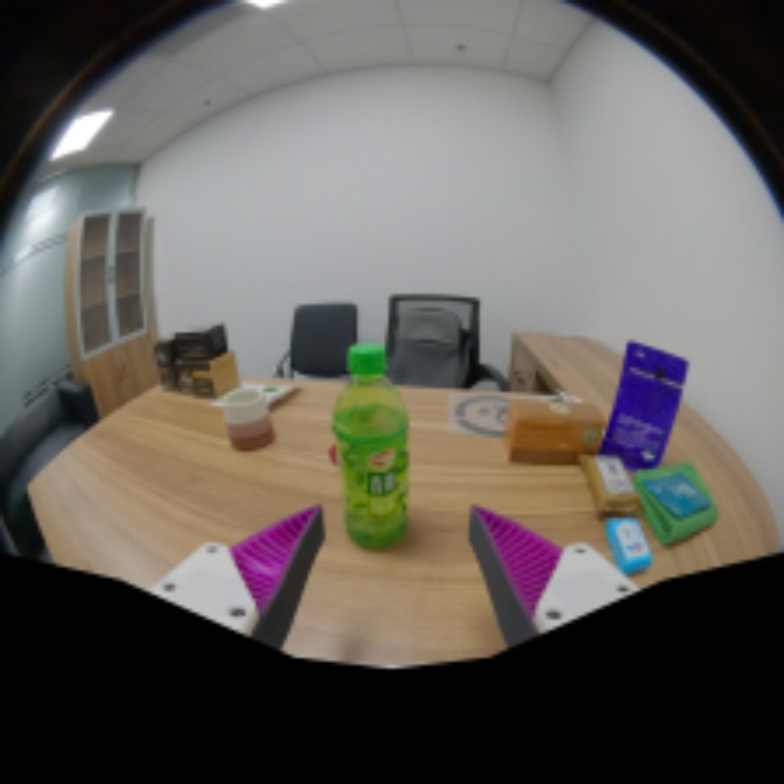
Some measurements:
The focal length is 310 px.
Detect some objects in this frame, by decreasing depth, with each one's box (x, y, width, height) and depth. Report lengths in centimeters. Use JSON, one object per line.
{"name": "black office chair", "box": [273, 301, 84, 77], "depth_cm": 156.0}
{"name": "black office chair", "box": [385, 294, 126, 98], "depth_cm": 124.5}
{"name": "black box", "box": [158, 368, 20, 24], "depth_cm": 65.9}
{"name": "black box", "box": [154, 336, 21, 32], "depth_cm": 62.4}
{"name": "brown tissue box", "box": [175, 350, 67, 49], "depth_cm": 60.9}
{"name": "black box", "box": [175, 326, 53, 34], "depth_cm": 59.2}
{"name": "white and brown cup", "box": [220, 388, 56, 64], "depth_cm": 42.9}
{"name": "brown tissue box", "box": [504, 396, 102, 70], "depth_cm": 39.4}
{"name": "purple pouch", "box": [598, 343, 92, 126], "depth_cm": 33.7}
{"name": "green plastic bottle", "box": [332, 343, 78, 207], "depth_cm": 23.2}

